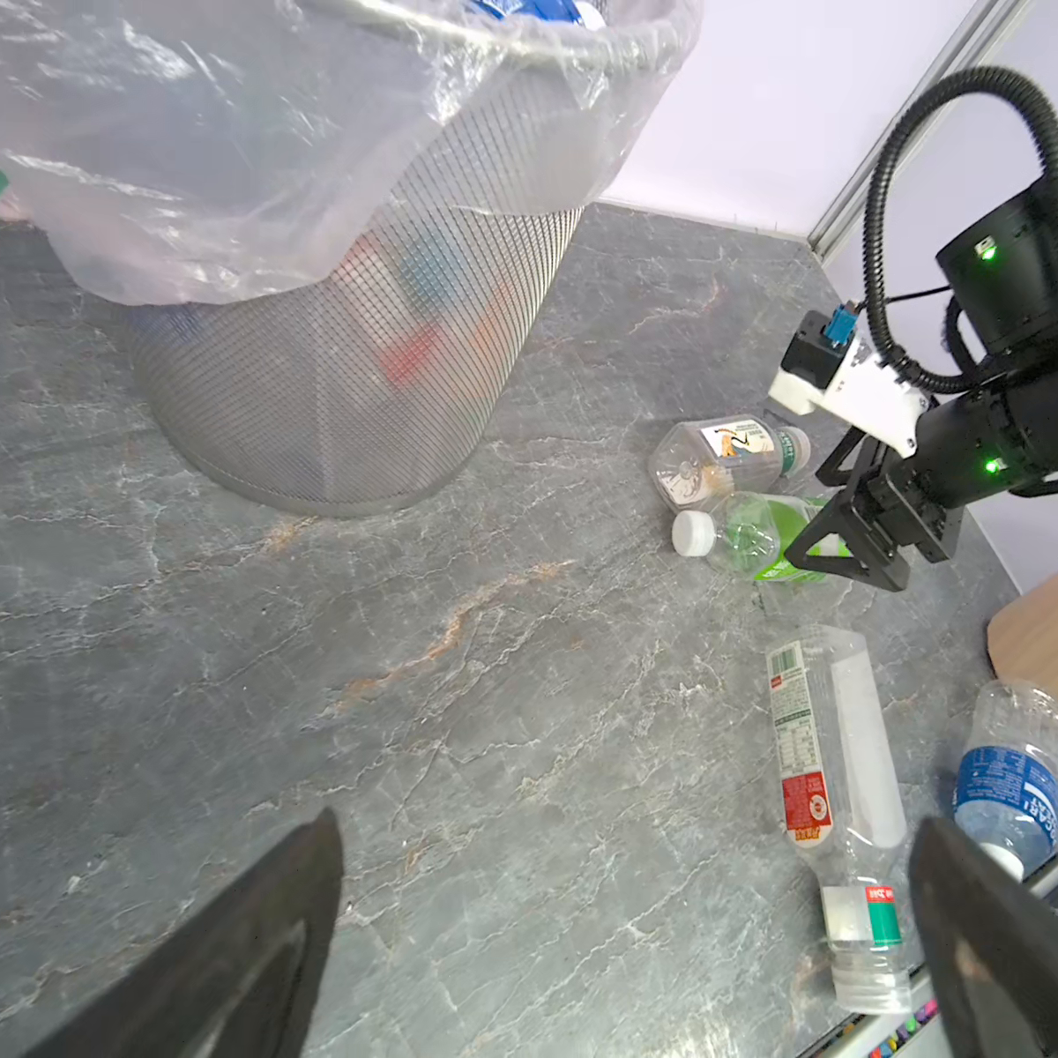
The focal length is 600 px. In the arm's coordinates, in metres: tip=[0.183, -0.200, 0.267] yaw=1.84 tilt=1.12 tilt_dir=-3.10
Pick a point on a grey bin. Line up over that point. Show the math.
Grey bin: at (325, 391)
Going straight down, the gripper lands at: (383, 930)
Error right in the picture ≈ -0.080 m
Error up in the picture ≈ 0.193 m
Picture right, in the arm's axes = (cos(yaw), sin(yaw)) = (cos(1.84), sin(1.84)) = (-0.266, 0.964)
Picture up, in the arm's axes = (-sin(yaw), cos(yaw)) = (-0.964, -0.266)
Move = error right × picture right + error up × picture up = -0.080 × (-0.266, 0.964) + 0.193 × (-0.964, -0.266) = (-0.165, -0.128) m
Goal = tip + move = (0.183, -0.200) + (-0.165, -0.128) = (0.018, -0.328) m
Length of the move = √((-0.165)² + (-0.128)²) = 0.209 m
Lined up before the move (within 0.02 m)? 0.209 ≥ 0.02, so no
